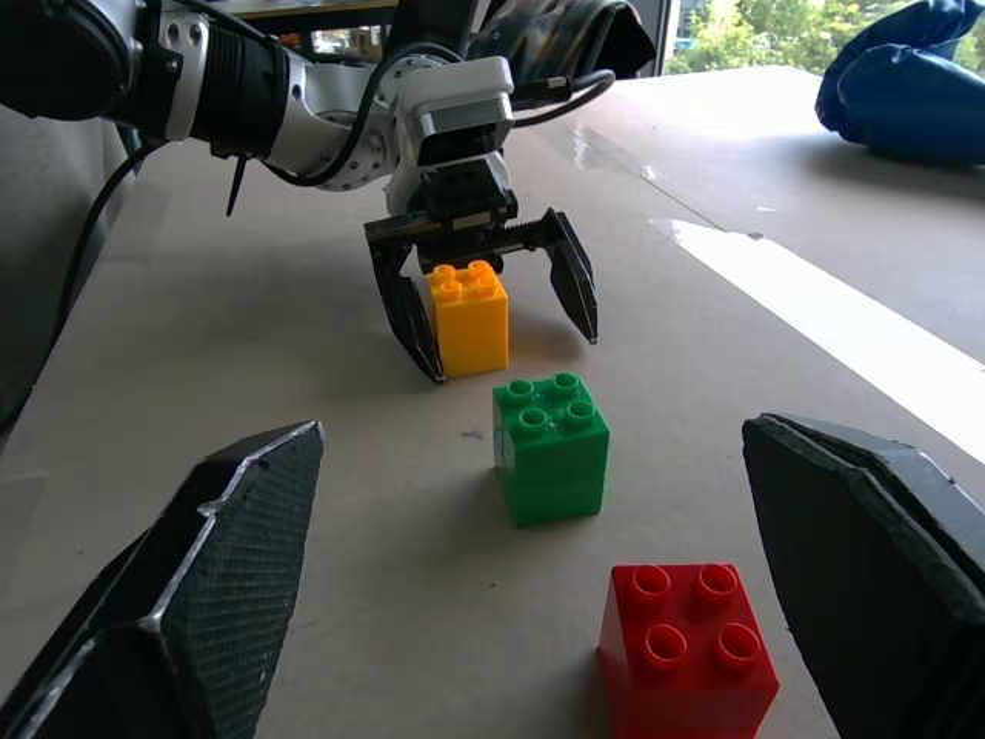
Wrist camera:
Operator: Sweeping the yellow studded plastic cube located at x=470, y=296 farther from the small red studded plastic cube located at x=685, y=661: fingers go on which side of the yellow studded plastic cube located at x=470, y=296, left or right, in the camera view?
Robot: right
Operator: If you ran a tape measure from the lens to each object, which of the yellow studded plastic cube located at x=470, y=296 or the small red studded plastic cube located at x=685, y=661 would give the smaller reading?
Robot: the small red studded plastic cube
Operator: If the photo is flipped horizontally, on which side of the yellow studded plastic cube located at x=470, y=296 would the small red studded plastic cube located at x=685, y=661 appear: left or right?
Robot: left
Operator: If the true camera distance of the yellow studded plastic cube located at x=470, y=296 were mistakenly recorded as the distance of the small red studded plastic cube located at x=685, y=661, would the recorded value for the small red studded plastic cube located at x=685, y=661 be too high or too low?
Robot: too high
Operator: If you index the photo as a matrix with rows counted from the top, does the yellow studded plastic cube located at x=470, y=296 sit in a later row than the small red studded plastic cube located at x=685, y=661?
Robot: no
